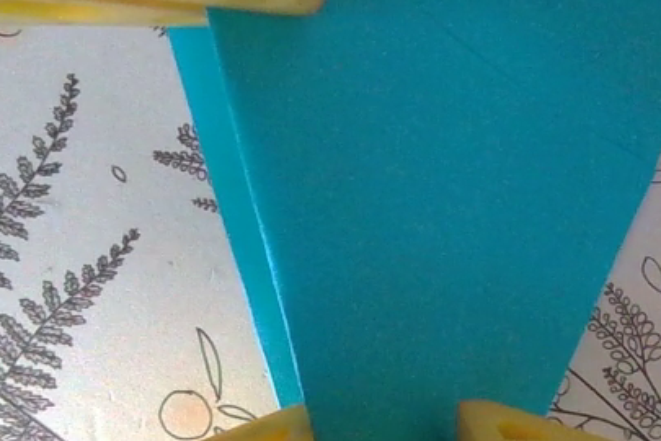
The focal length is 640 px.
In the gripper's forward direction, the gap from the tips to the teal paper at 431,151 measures 0.017 meters.
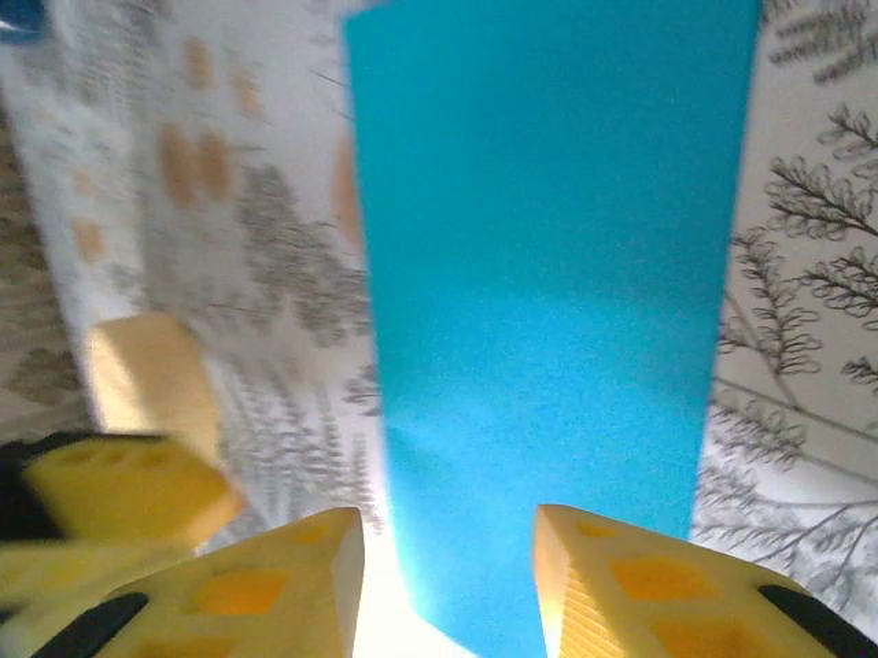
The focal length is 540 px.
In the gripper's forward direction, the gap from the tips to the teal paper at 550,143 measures 0.049 meters.
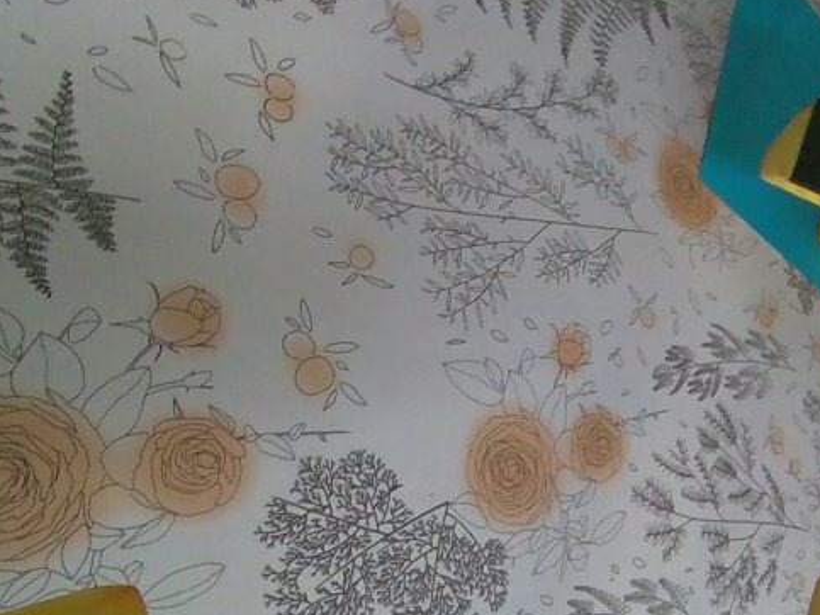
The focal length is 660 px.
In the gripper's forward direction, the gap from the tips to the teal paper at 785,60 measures 0.365 meters.
